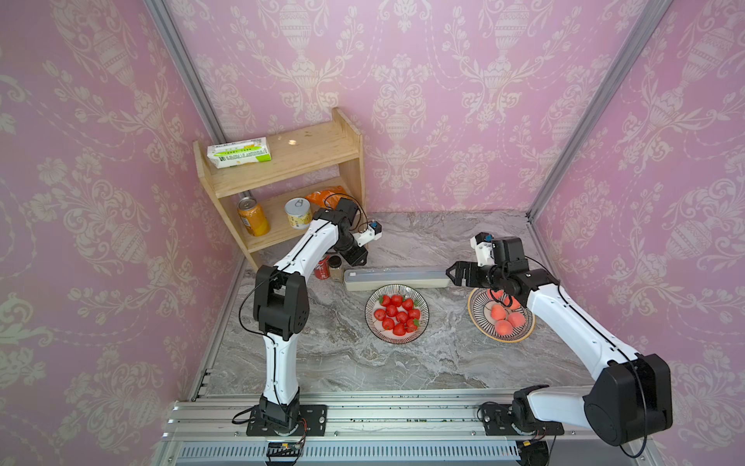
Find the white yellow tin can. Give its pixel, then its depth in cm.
(298, 210), 86.4 cm
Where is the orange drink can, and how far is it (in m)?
(252, 215), 0.801 m
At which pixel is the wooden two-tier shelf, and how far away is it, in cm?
(271, 191), 117.0 cm
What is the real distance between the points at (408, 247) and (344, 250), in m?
0.375
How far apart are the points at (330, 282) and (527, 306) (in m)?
0.643
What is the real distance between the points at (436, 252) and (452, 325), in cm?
29.0
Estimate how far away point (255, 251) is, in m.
0.855
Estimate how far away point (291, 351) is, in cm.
61.3
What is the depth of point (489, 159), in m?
1.058
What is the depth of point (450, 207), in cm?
124.5
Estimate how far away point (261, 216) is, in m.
0.834
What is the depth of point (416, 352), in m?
0.868
